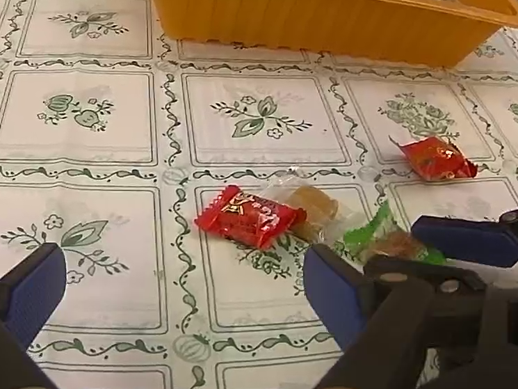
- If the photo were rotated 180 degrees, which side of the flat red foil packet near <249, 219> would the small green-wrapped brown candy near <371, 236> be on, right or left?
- left
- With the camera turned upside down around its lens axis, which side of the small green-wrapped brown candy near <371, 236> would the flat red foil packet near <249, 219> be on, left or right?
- right
